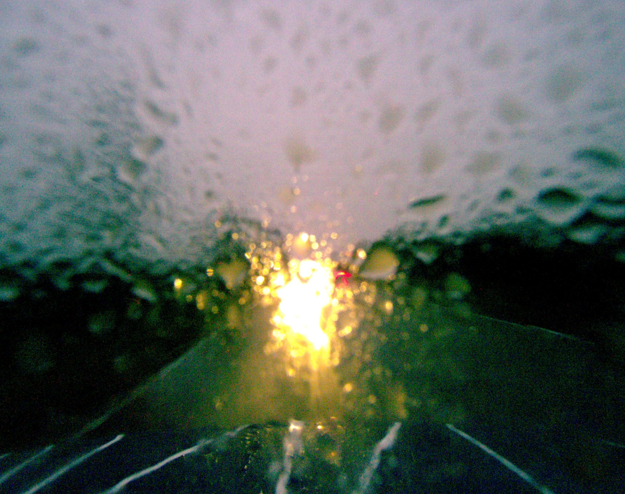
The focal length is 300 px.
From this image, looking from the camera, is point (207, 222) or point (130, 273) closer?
point (130, 273)

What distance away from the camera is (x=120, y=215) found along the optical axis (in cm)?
997

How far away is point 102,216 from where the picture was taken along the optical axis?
9794 mm

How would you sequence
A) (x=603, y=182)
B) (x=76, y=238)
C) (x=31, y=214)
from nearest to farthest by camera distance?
(x=31, y=214)
(x=76, y=238)
(x=603, y=182)

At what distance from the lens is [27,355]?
6.10 metres

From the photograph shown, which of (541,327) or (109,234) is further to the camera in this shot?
(109,234)

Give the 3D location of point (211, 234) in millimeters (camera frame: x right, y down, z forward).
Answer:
(-9376, -1116, 27200)

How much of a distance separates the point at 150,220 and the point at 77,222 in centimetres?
295

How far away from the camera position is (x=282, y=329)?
27.1 ft

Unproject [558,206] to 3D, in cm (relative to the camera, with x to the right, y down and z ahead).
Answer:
(1223, -195, 1569)

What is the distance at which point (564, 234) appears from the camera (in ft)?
42.0

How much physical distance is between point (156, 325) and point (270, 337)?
580 cm

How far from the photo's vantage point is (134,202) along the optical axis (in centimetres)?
1048

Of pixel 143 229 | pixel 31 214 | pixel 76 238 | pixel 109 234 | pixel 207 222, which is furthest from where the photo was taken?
pixel 207 222

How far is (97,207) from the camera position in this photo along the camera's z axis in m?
9.02

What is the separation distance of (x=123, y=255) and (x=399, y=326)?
9.27m

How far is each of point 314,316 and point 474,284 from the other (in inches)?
437

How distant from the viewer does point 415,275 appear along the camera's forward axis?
26.5 metres

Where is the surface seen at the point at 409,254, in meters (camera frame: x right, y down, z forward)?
(9.76, 0.91, 30.63)

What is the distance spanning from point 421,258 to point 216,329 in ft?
71.4

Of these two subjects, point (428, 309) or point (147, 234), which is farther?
point (428, 309)

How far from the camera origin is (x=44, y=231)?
7.97m

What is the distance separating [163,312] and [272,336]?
771cm
